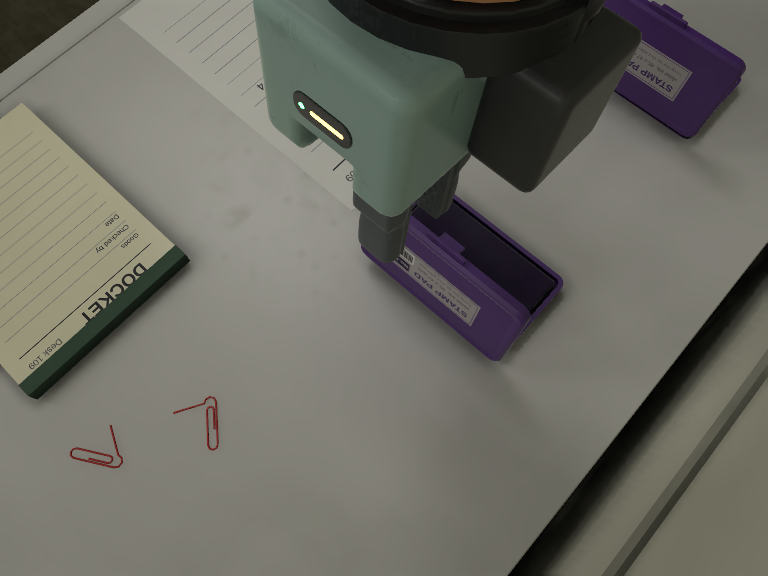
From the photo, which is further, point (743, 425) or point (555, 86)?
point (743, 425)

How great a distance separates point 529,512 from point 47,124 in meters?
0.355

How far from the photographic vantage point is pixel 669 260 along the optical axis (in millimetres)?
359

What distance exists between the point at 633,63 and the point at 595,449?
0.214m

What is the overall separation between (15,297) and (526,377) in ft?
0.900

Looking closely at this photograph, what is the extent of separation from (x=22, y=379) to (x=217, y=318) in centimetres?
10.1

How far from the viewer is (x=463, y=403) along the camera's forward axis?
33.3cm

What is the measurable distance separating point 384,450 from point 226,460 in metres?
0.079

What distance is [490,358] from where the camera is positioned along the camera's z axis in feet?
1.077

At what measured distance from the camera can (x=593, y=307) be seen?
350mm

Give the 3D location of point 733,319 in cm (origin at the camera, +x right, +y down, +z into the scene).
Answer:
(19.9, 1.8, 36.8)

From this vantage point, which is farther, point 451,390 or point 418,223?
point 451,390

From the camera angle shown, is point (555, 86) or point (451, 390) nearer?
point (555, 86)

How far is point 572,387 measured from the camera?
1.099 feet

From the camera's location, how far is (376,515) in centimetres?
31.4

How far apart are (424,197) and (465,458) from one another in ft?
0.464

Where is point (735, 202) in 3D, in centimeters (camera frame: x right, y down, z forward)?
(20.2, -4.9, 37.1)

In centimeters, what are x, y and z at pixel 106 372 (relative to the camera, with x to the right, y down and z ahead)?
(-14.6, 4.4, 34.0)

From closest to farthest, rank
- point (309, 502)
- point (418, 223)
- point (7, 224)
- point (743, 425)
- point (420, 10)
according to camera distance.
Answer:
point (420, 10) < point (743, 425) < point (418, 223) < point (309, 502) < point (7, 224)

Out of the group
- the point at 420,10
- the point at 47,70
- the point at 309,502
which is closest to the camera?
the point at 420,10

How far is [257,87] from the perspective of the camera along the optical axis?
1.321 feet

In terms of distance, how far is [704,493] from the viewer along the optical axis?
0.694ft

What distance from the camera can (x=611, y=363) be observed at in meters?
0.339
